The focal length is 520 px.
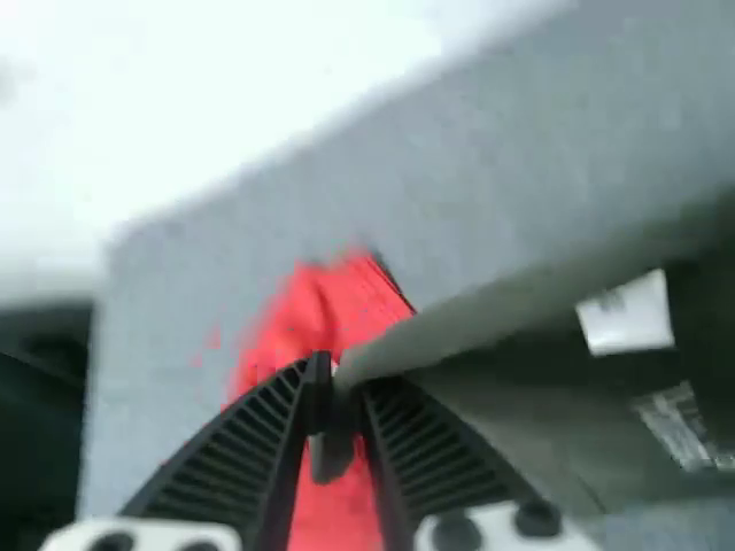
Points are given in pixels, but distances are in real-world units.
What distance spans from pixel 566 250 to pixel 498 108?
0.155 m

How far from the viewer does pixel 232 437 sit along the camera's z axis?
0.319 ft

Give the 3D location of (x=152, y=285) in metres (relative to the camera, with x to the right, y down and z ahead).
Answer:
(-0.238, 0.010, 0.582)

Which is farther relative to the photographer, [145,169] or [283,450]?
[145,169]

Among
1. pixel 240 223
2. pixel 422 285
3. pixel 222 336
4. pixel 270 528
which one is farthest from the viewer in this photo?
pixel 240 223

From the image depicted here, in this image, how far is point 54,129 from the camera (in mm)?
515

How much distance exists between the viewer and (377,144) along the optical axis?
19.85 inches

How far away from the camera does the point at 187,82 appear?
0.488 metres

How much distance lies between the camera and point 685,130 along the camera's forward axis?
36.3 centimetres

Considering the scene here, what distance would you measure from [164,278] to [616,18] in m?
0.502

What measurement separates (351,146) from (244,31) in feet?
0.461

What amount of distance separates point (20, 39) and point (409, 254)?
0.371 m

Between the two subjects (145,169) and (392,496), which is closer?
(392,496)

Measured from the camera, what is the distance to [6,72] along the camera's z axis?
1.492 ft

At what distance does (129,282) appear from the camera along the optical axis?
23.81 inches

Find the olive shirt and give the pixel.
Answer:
(517, 344)

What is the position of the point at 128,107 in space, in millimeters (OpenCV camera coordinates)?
(-230, -164, 505)

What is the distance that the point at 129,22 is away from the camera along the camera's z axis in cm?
43.2
